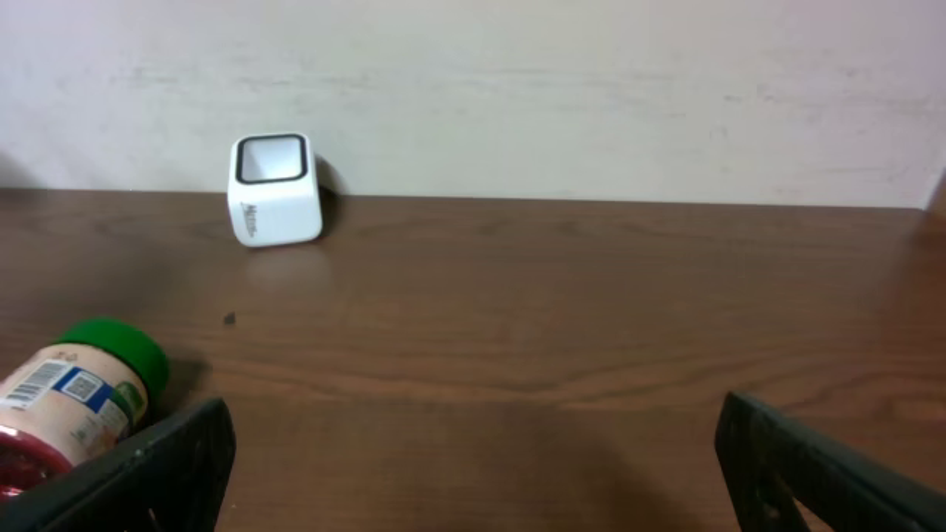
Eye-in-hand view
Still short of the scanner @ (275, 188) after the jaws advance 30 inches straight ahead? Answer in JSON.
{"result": false}
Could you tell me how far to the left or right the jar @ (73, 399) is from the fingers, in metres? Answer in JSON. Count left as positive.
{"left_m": 0.202}
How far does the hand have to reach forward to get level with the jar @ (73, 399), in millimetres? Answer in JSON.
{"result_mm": 118}
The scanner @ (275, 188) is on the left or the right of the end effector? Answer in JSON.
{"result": "left"}
